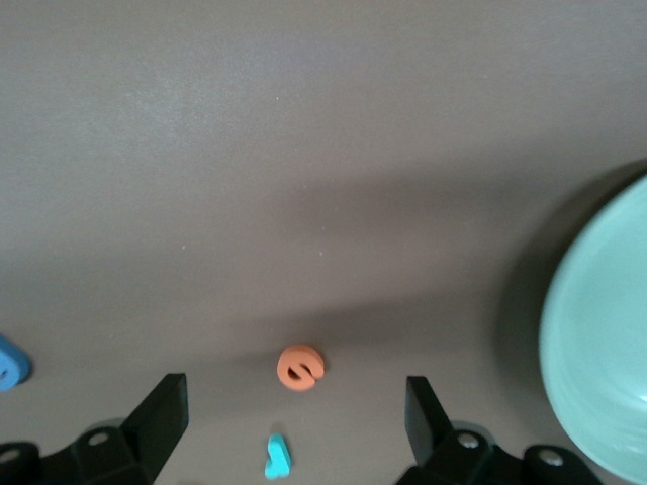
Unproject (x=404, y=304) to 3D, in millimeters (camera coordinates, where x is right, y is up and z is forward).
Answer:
(45, -35, 223)

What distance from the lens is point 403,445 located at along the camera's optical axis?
245 millimetres

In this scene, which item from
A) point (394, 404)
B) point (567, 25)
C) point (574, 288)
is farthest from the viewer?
point (394, 404)

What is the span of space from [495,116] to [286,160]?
0.359 feet

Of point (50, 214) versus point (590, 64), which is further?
point (50, 214)

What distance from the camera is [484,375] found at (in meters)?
0.232

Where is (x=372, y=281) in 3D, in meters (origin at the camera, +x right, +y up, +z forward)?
(0.026, -0.021, 0.220)

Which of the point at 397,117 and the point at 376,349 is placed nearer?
the point at 397,117

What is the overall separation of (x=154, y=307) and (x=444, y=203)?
0.571 feet

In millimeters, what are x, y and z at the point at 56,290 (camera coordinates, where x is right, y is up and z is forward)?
(-156, -27, 225)

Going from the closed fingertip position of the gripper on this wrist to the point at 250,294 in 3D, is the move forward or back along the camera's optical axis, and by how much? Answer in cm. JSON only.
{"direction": "forward", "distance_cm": 5.9}

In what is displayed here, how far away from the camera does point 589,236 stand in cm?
18.7

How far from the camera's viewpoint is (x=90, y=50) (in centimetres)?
19.4

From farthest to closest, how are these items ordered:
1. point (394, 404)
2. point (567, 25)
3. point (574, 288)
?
point (394, 404), point (574, 288), point (567, 25)

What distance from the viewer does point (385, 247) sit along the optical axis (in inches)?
8.47

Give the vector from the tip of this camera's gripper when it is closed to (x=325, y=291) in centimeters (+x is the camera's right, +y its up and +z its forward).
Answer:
(1.0, 3.3, 5.8)

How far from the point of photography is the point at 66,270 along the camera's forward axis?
0.222 metres

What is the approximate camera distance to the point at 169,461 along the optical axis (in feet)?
0.825

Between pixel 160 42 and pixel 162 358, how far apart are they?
0.174 metres

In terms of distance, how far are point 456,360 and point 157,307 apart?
0.178 metres

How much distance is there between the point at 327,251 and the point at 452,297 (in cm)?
7.6

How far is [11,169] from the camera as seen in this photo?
20.9 centimetres

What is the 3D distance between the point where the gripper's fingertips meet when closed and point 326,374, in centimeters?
7.4

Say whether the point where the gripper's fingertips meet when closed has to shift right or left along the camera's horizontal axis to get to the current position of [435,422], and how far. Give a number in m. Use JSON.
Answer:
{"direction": "right", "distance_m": 0.043}

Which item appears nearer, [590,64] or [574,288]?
[590,64]

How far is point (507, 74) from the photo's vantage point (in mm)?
193

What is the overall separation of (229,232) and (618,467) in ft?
0.837
